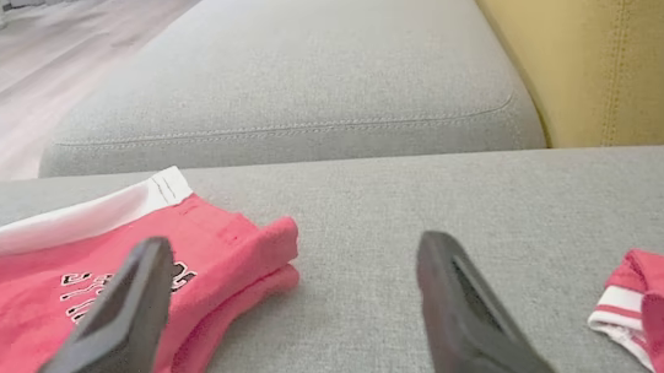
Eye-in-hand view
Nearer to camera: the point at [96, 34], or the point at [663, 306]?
Between the point at [96, 34] and the point at [663, 306], the one more in the foreground is the point at [663, 306].
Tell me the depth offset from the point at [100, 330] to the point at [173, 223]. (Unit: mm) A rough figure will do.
The depth of the point at [173, 223] exceeds that of the point at [100, 330] by 252 millimeters.
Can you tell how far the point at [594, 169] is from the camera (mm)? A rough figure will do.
The camera sees the point at [594, 169] at a depth of 388 millimeters.
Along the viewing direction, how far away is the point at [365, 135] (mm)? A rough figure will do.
Seen from the camera, the point at [365, 135] lies at a depth of 602 millimeters.
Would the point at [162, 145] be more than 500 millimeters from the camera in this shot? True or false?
True.
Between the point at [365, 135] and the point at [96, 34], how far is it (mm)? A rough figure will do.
Going straight from the point at [96, 34] to the point at [365, 135] covers 2532 millimeters.
